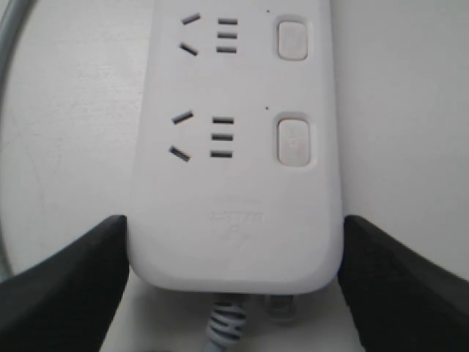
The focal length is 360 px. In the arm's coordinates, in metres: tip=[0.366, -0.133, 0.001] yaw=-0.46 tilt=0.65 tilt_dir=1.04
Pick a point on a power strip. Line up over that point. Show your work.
Power strip: pixel (234, 162)
Spot straight below the gripper: (238, 256)
Offset right in the picture ≈ -0.002 m
Offset up in the picture ≈ 0.029 m
Picture right, in the arm's axes = (cos(yaw), sin(yaw)) = (cos(-0.46), sin(-0.46)) = (0.896, -0.444)
Picture up, in the arm's axes = (-sin(yaw), cos(yaw)) = (0.444, 0.896)
Move = offset right * picture right + offset up * picture up = -0.002 * (0.896, -0.444) + 0.029 * (0.444, 0.896) = (0.011, 0.027) m
Target = tip + move = (0.366, -0.133) + (0.011, 0.027) = (0.377, -0.106) m
Distance to move = sqrt(0.011^2 + 0.027^2) = 0.029 m
Lined up already (within 0.02 m)? 0.029 >= 0.02, so no
